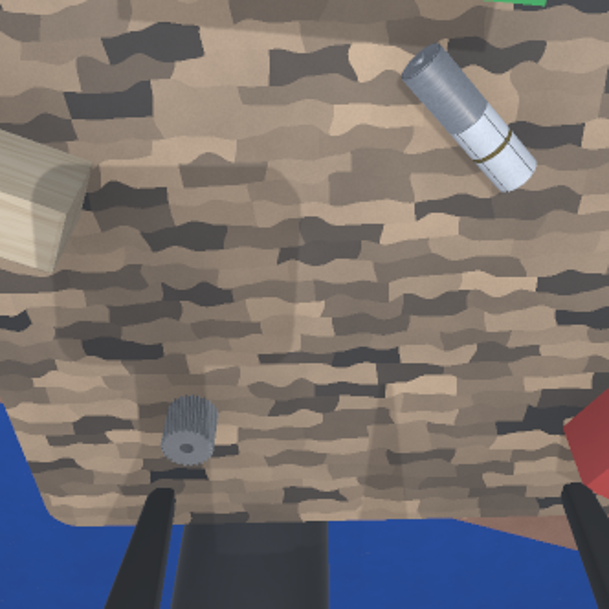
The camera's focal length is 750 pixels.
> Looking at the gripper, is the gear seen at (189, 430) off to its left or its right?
Left.
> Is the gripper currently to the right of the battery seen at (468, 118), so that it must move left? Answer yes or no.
No.
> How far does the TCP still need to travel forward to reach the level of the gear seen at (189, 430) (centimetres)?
~13.8 cm.
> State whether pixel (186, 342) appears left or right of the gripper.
Left.
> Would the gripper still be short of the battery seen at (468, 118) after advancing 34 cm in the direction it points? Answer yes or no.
No.
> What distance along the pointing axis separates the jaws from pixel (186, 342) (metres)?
~0.156 m.
